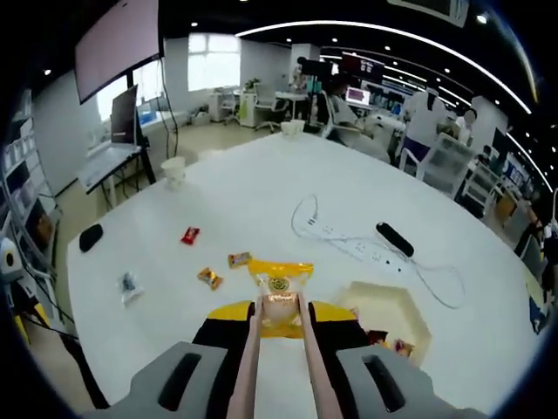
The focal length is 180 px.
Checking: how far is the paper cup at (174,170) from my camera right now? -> I'd estimate 44.8 centimetres.
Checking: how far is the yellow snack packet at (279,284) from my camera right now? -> I'd estimate 13.2 centimetres.
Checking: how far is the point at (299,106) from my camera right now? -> I'd estimate 338.6 centimetres.
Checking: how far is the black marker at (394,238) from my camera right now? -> I'd estimate 38.0 centimetres.
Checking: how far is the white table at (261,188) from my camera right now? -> I'd estimate 51.6 centimetres.
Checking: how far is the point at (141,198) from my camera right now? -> I'd estimate 45.7 centimetres.
